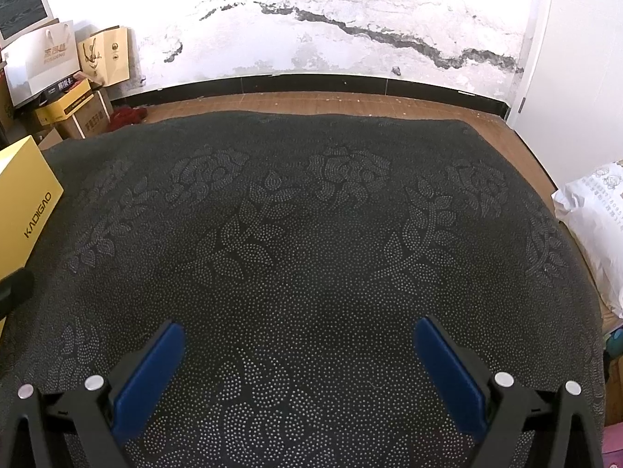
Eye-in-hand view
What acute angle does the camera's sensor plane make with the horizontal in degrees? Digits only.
38
